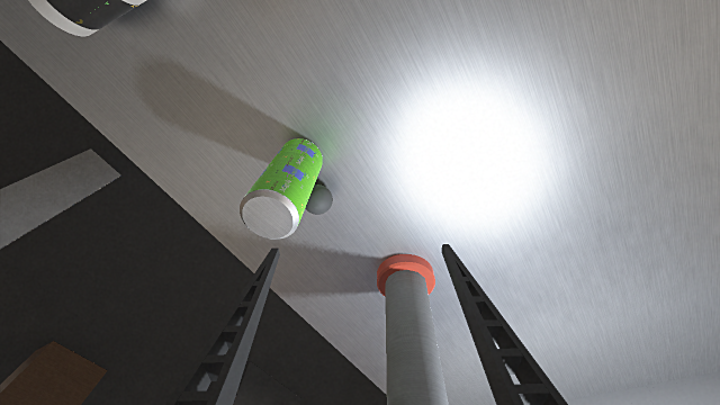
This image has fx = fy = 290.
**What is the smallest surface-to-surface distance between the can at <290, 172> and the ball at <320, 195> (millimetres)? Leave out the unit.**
8

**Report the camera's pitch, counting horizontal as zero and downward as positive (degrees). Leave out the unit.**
58

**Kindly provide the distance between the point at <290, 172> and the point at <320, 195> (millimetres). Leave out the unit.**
85

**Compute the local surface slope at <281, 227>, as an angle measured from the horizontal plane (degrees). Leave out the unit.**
1

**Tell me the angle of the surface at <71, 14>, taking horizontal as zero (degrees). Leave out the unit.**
38

